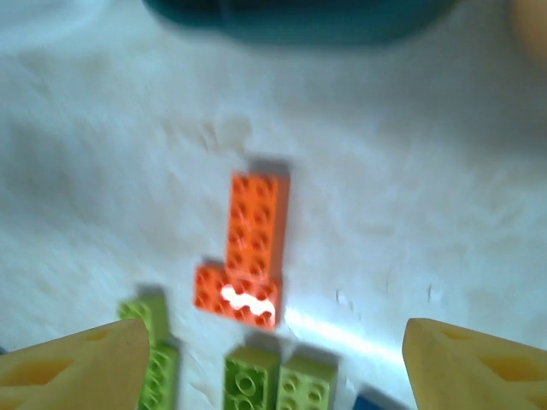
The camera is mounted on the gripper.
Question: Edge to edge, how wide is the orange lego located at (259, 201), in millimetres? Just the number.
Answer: 36

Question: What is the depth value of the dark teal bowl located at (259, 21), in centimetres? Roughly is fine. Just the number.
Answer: 14

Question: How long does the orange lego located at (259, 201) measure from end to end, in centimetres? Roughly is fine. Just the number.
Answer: 7

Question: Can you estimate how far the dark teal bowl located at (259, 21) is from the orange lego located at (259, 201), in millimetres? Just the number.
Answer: 96

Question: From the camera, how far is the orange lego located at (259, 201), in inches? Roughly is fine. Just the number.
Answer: 8

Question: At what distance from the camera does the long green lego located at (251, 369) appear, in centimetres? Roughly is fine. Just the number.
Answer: 22

